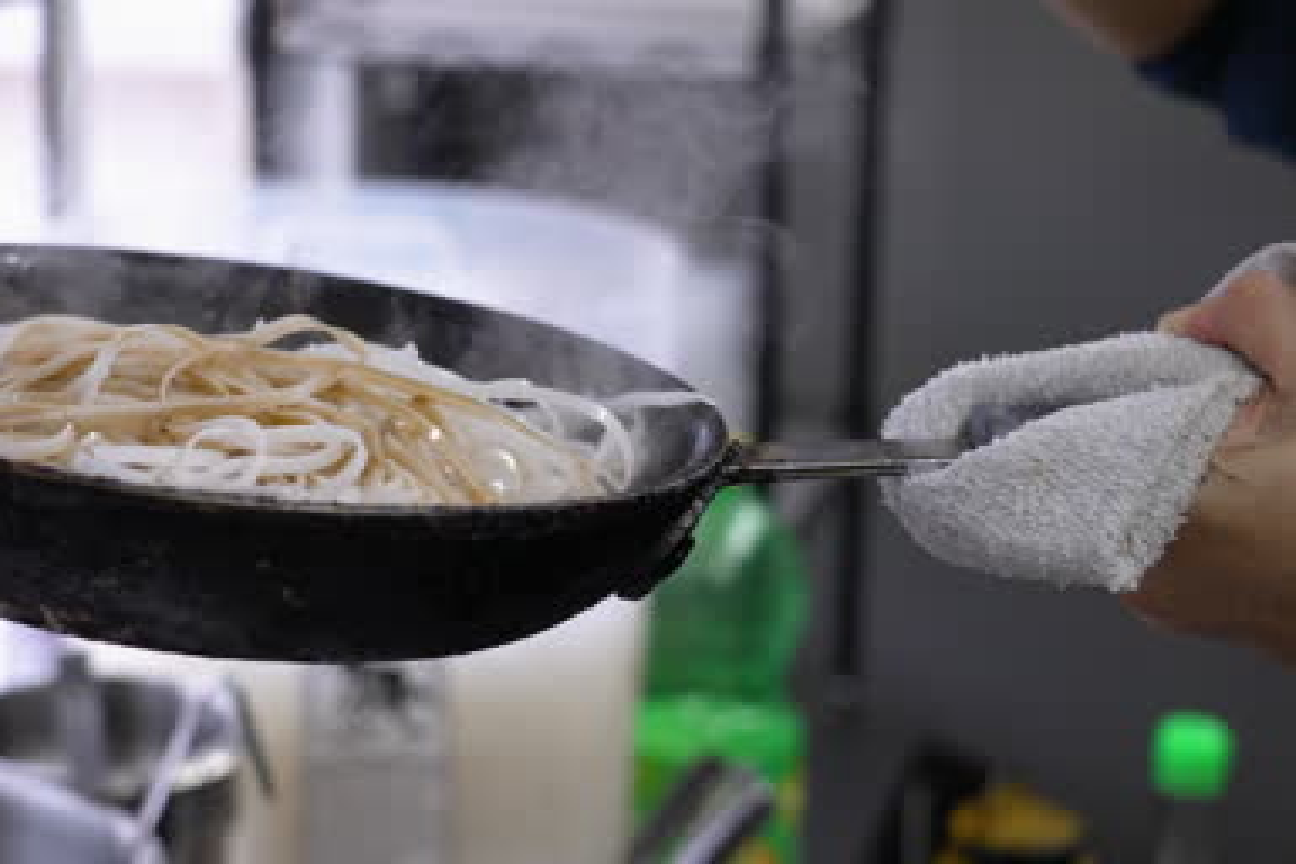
Prompt: how far the pan handle located at x=875, y=450 from the rice noodle in pan located at x=231, y=410
Response: 7.2 in

Prompt: Could you estimate how far the rice noodle in pan located at x=231, y=410 is from the camera?
Response: 37.3 in

